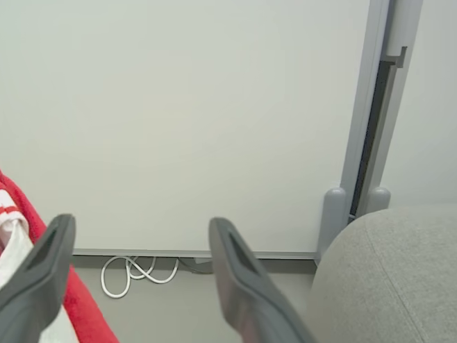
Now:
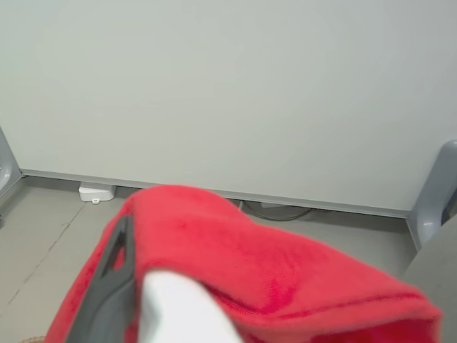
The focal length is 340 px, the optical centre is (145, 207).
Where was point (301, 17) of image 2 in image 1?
[198, 103]
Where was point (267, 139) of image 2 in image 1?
[188, 200]
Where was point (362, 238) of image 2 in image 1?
[284, 281]
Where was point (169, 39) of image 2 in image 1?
[97, 123]
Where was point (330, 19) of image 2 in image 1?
[220, 103]
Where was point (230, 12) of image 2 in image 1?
[145, 101]
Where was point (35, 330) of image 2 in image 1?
out of view
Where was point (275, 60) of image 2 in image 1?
[184, 136]
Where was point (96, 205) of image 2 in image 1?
hidden
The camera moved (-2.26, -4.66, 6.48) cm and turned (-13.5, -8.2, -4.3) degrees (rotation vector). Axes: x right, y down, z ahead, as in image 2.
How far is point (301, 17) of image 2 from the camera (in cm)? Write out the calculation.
In image 1: (198, 103)
Lens distortion: too large to triangulate
Estimated depth ≈ 48.3 cm
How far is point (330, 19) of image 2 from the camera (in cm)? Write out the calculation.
In image 1: (220, 103)
Lens distortion: too large to triangulate
Estimated depth ≈ 47.3 cm
